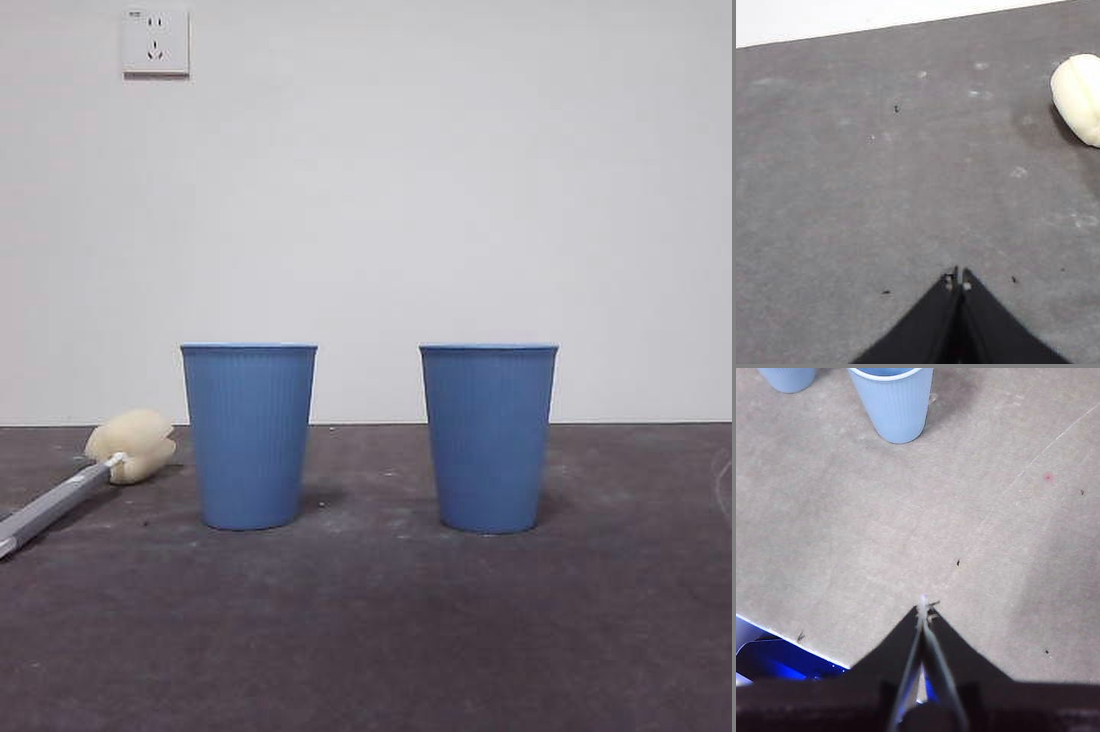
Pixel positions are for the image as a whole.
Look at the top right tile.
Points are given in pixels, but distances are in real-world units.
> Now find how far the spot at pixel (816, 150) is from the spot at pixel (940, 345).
Roughly 37.6 centimetres
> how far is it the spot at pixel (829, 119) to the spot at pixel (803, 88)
Roughly 9.7 centimetres
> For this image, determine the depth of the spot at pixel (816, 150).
Roughly 45.7 centimetres
